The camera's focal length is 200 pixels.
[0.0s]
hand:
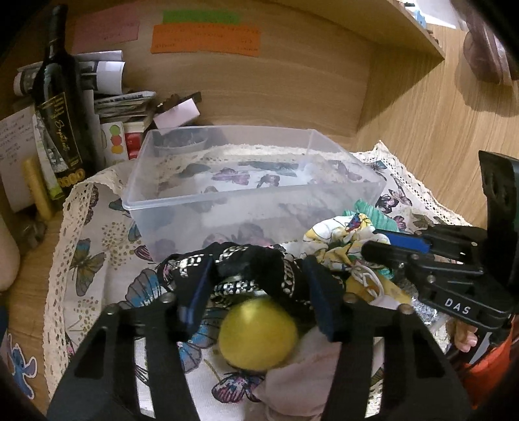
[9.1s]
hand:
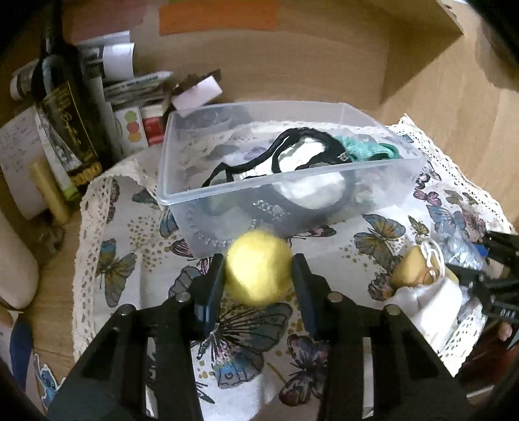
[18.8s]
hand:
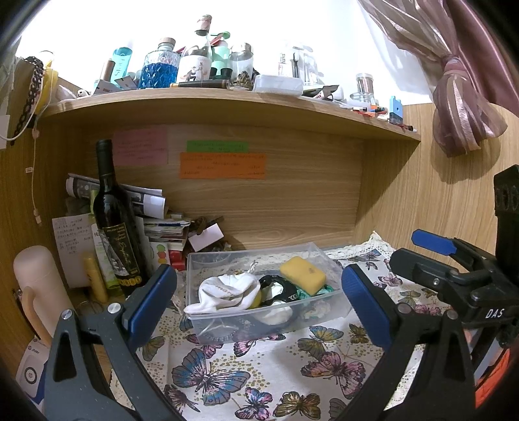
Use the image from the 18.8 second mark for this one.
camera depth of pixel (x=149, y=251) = 33.4 cm
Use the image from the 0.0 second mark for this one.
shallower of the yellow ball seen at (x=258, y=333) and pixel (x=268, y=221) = The yellow ball seen at (x=258, y=333)
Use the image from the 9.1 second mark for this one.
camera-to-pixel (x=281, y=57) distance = 29.9 cm
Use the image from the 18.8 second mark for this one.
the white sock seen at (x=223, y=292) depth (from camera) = 23.7 cm
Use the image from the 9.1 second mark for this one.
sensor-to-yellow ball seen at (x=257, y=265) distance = 10.6 cm
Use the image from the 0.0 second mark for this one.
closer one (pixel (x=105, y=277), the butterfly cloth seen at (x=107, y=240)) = Pixel (x=105, y=277)
